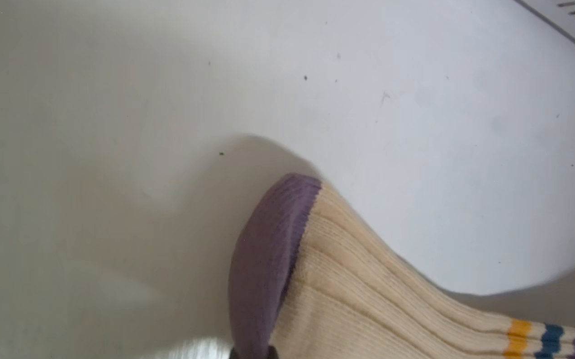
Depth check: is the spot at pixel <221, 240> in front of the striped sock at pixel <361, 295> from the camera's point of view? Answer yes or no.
yes
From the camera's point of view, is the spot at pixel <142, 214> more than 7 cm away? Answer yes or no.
yes
